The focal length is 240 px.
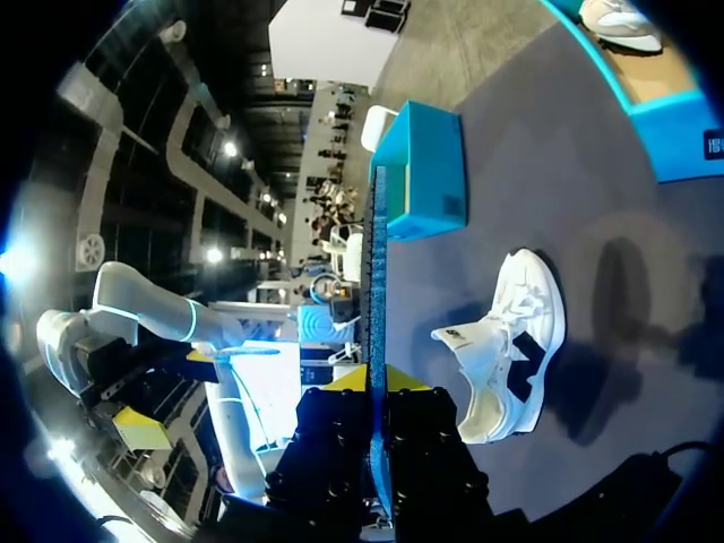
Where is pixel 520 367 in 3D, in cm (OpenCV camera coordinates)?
(18.3, 11.4, 25.0)

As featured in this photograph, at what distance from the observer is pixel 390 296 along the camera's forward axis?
3.212 feet

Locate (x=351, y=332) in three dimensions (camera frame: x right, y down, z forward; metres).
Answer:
(-0.383, 0.777, 3.370)

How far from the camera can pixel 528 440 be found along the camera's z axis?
0.26 m

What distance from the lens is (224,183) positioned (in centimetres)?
545.5

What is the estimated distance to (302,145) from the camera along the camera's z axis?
20.810ft

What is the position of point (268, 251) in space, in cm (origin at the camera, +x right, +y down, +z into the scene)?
(-323.9, -78.8, 653.1)

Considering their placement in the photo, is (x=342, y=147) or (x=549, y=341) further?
(x=342, y=147)

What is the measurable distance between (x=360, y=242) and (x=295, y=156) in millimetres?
6117

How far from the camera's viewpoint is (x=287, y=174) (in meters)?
6.62

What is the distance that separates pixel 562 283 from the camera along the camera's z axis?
0.845 ft

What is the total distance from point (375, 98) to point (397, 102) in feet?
6.65

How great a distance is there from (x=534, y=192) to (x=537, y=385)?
0.29 meters

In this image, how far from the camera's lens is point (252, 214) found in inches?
250.07

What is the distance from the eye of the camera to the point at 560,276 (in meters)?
0.26

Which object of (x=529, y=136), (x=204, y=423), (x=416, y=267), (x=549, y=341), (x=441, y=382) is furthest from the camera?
(x=204, y=423)

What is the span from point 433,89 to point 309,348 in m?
4.59

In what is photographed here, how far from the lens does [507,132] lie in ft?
1.10

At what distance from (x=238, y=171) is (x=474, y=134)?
7802 mm

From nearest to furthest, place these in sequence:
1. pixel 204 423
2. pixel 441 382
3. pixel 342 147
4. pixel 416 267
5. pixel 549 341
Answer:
pixel 549 341 → pixel 441 382 → pixel 416 267 → pixel 204 423 → pixel 342 147

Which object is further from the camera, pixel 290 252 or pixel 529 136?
pixel 290 252

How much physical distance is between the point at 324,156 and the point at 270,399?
6.52 m
